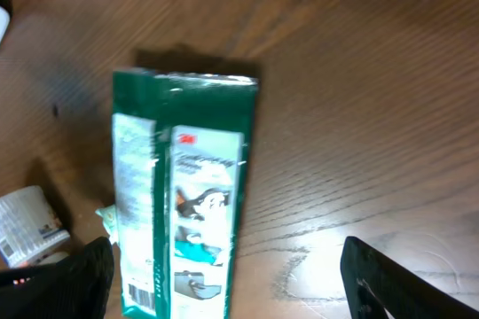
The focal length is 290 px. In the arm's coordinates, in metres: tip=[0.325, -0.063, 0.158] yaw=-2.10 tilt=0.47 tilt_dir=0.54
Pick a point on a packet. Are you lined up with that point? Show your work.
Packet: at (184, 115)
Going straight down, the gripper lands at: (306, 161)
Offset right in the image ≈ -0.098 m
Offset up in the image ≈ 0.038 m
Image right, in the arm's axes = (cos(yaw), sin(yaw)) = (cos(-2.10), sin(-2.10)) = (-0.505, -0.863)
Image up, in the arm's axes = (-sin(yaw), cos(yaw)) = (0.863, -0.505)
Move = offset right × image right + offset up × image up = -0.098 × (-0.505, -0.863) + 0.038 × (0.863, -0.505) = (0.082, 0.065) m
Target = tip + move = (0.325, -0.063) + (0.082, 0.065) = (0.407, 0.002) m
Distance to move = √(0.082² + 0.065²) = 0.105 m
Lined up (within 0.02 m)? 0.105 ≥ 0.02, so no
